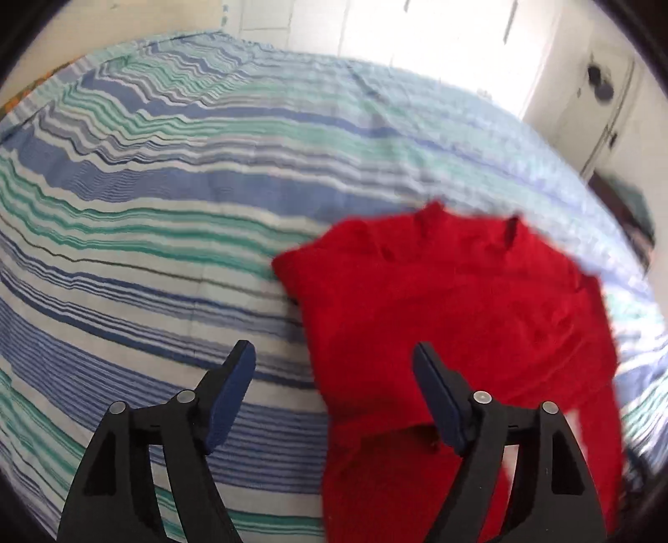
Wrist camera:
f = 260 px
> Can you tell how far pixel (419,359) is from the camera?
9.8 centimeters.
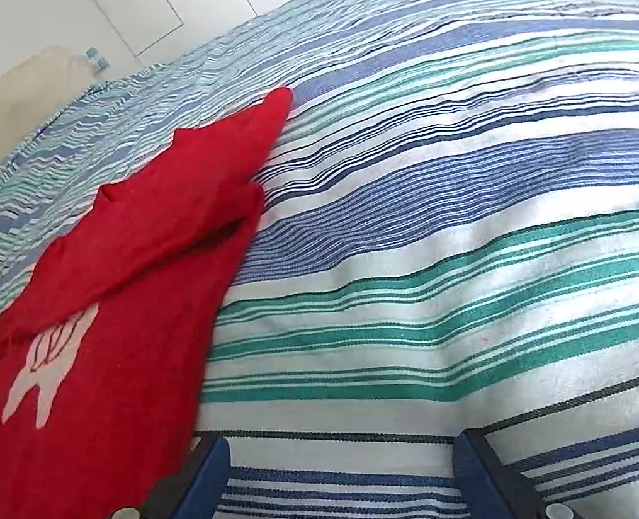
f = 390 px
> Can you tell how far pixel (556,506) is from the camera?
6.1 centimeters.
